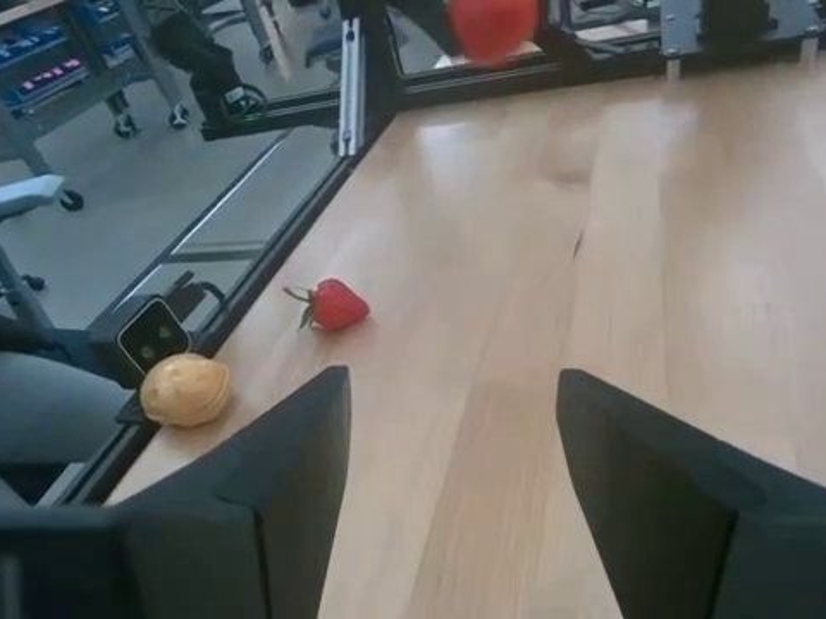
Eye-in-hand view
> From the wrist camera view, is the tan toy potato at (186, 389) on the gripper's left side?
yes
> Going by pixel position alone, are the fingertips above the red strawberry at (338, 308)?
No.
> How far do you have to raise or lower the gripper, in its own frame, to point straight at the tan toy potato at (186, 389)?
The gripper's vertical error to the tan toy potato at (186, 389), expressed in its own frame, is 9.8 centimeters down.
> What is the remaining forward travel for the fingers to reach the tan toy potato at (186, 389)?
Still 18.3 centimeters.
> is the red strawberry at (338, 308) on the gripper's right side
no
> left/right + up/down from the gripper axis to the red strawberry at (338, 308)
It's 5.5 centimeters to the left and 7.1 centimeters down in the gripper's frame.
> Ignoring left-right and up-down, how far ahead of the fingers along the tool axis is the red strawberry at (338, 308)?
24.0 centimeters in the pointing direction.
